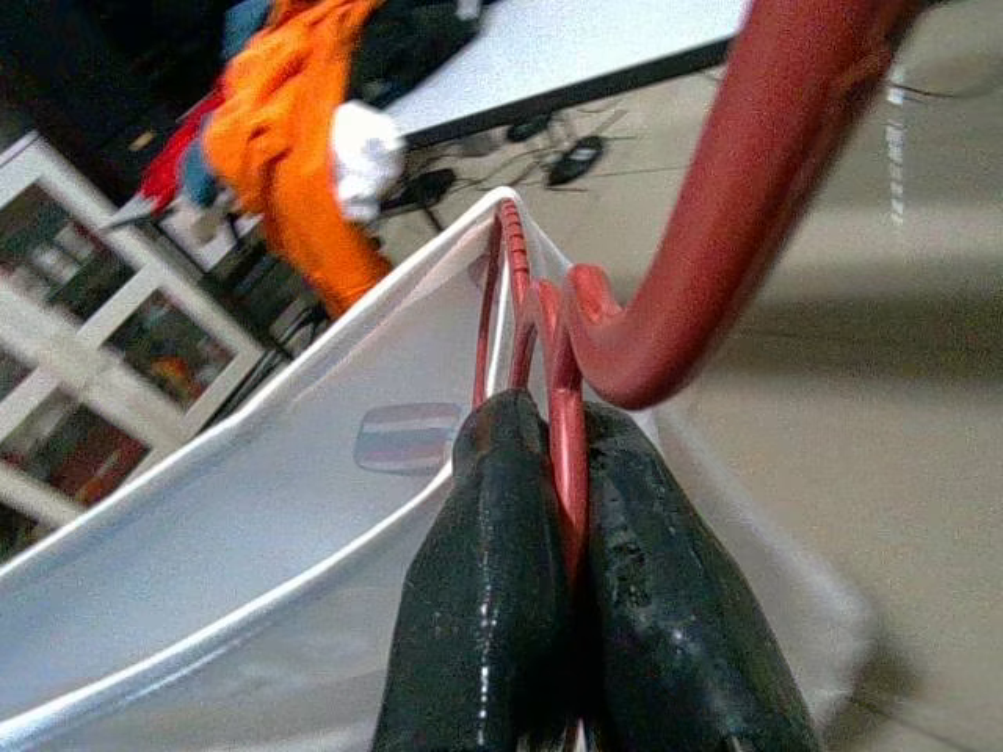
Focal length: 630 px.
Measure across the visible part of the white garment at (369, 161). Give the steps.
True size ≈ 7.9 cm
Edge pixels: (333, 161), (403, 161)
Size in the image = 403 - 333 = 70 px
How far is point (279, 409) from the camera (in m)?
0.213
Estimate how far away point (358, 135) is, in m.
0.659
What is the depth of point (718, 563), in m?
0.061
